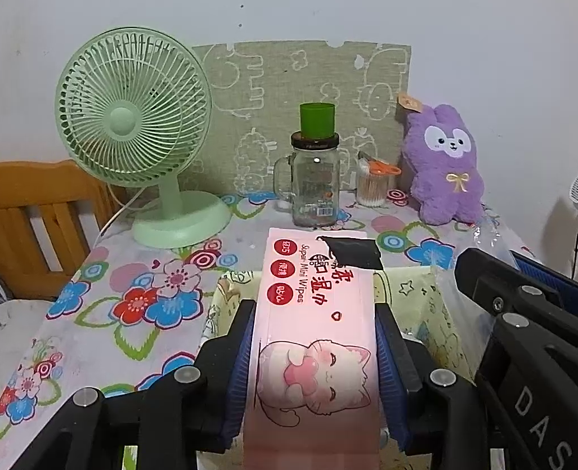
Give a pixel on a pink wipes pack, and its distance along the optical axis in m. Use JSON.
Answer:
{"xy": [315, 334], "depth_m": 0.106}

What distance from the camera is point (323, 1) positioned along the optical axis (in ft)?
1.606

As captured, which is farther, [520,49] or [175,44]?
[520,49]

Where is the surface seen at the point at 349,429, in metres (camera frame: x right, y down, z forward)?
(0.017, 0.058, 0.091)

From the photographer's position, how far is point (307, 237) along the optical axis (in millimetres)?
134

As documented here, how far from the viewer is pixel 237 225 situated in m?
0.564

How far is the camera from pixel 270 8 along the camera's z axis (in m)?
0.495

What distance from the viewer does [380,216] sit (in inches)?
22.42

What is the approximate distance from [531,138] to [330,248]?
743 mm

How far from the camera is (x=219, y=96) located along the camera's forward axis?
1.889 feet

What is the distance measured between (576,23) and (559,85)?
0.548 ft

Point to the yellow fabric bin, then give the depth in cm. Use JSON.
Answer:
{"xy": [443, 323], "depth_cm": 25.9}

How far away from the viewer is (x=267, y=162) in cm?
64.3

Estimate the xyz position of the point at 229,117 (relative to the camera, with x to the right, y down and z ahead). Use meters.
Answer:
(-0.109, -0.210, 0.597)

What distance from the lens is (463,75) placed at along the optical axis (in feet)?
1.810

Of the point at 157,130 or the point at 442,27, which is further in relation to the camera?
the point at 442,27

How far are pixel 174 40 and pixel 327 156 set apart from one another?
269 mm

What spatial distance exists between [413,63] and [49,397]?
0.733 metres

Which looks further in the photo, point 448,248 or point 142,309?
point 448,248
